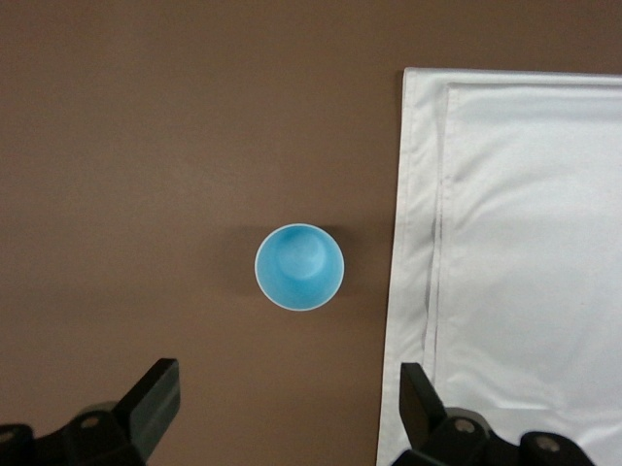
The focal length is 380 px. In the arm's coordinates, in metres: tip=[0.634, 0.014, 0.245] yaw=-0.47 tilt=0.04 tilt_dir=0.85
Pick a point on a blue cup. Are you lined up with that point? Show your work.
Blue cup: at (298, 261)
Going straight down, the gripper lands at: (302, 287)
Gap right in the picture ≈ -0.004 m
Gap up in the picture ≈ 0.025 m
Picture right, in the arm's axes = (cos(yaw), sin(yaw)) = (cos(-0.47), sin(-0.47)) = (0.892, -0.453)
Picture up, in the arm's axes = (-sin(yaw), cos(yaw)) = (0.453, 0.892)
Move = gap right × picture right + gap up × picture up = -0.004 × (0.892, -0.453) + 0.025 × (0.453, 0.892) = (0.008, 0.024) m
Goal = tip + move = (0.634, 0.014) + (0.008, 0.024) = (0.642, 0.038) m
Distance to move = √(0.008² + 0.024²) = 0.025 m
Lined up (within 0.02 m)? 0.025 ≥ 0.02, so no
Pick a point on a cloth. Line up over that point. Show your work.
Cloth: at (515, 150)
Going straight down, the gripper lands at: (302, 287)
Gap right in the picture ≈ 0.230 m
Gap up in the picture ≈ 0.139 m
Picture right, in the arm's axes = (cos(yaw), sin(yaw)) = (cos(-0.47), sin(-0.47)) = (0.892, -0.453)
Picture up, in the arm's axes = (-sin(yaw), cos(yaw)) = (0.453, 0.892)
Move = gap right × picture right + gap up × picture up = 0.230 × (0.892, -0.453) + 0.139 × (0.453, 0.892) = (0.268, 0.020) m
Goal = tip + move = (0.634, 0.014) + (0.268, 0.020) = (0.902, 0.034) m
Distance to move = √(0.268² + 0.020²) = 0.269 m
Lined up already (within 0.02 m)? 0.269 ≥ 0.02, so no
